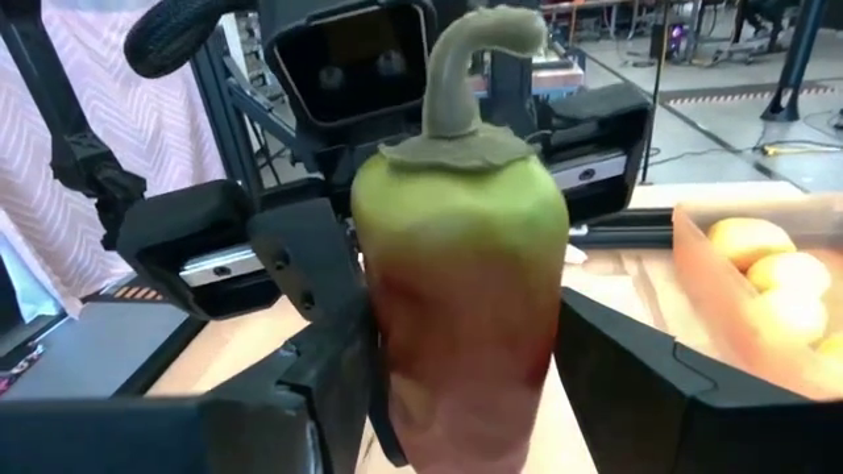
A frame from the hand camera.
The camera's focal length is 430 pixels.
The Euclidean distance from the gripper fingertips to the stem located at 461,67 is 59 mm.
